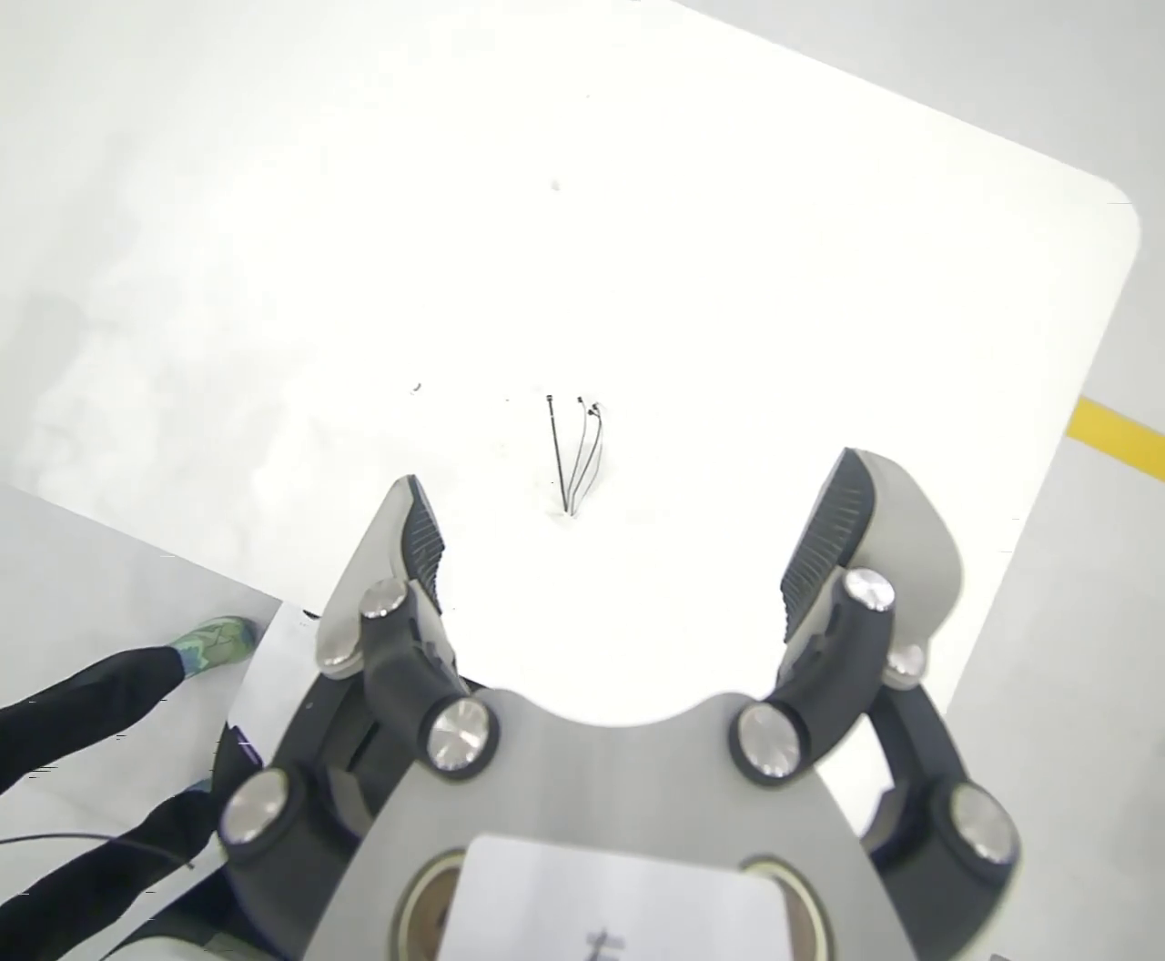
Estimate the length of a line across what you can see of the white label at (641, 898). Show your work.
True size ≈ 3.6 cm
Opposite edges: (455, 898), (783, 898)
Size in pixels = 783 - 455 = 328 px
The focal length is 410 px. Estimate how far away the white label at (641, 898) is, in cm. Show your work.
Depth = focal length * true size / size in pixels = 410 * 3.6 / 328 = 4.5 cm
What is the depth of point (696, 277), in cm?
34.9
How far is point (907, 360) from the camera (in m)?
0.347
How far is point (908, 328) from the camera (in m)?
0.347
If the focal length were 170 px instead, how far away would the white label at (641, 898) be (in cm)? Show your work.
Depth = focal length * true size / size in pixels = 170 * 3.6 / 328 = 1.9 cm
